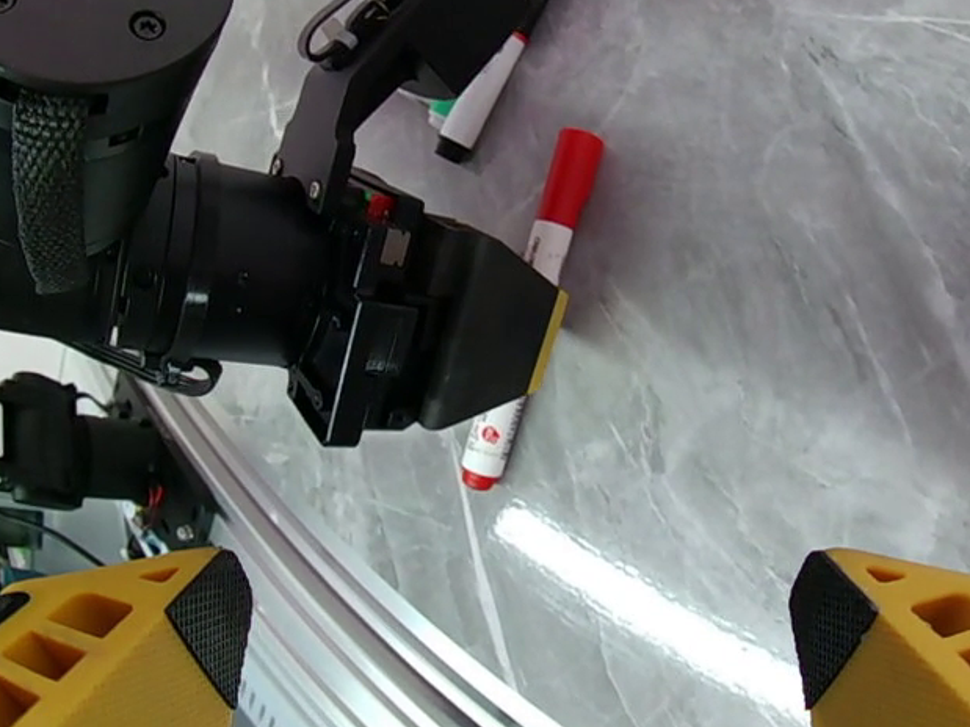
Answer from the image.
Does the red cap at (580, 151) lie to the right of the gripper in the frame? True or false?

true

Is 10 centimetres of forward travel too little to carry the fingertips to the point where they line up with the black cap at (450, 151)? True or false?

true

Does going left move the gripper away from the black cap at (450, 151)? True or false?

false

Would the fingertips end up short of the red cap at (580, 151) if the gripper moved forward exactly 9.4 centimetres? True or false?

true

